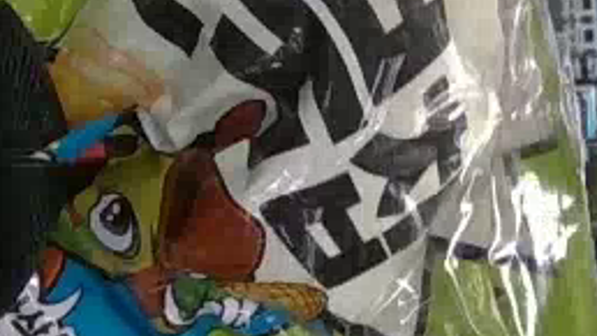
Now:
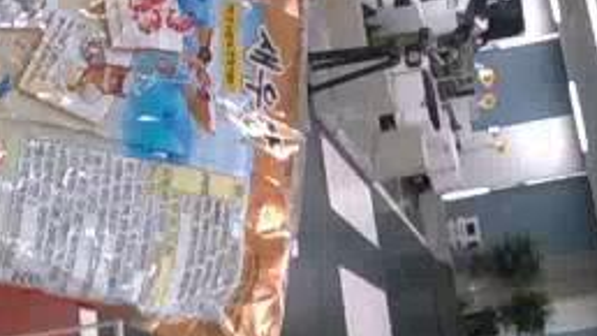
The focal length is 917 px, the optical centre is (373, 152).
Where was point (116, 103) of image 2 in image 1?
out of view
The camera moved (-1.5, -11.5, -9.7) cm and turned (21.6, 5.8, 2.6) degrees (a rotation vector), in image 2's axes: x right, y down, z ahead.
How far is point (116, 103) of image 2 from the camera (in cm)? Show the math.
Same point in image 1: out of view, so can't triangulate
Depth ≈ 34.3 cm
